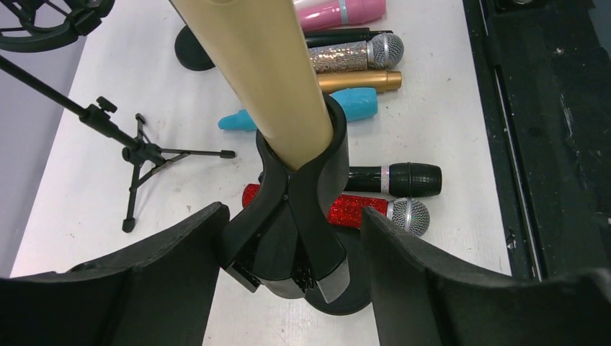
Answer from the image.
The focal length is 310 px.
From the viewpoint of this photo, point (494,175) is 399 millimeters away.
When point (124,140) and point (155,238) are compared by camera distance, the farther is point (124,140).
Checking point (480,208) against point (153,164), the farther from the camera turns out to be point (153,164).
Seen from the camera, point (354,106) lies at a depth of 425 millimeters.
The camera is separated from point (146,254) by 84 millimeters.
The real-world distance between point (480,208) and point (146,254) is approximately 404 millimeters.
distance from point (155,238) to point (124,140) is roughly 350 millimeters
distance from point (153,164) to point (354,106) is roughly 322 millimeters
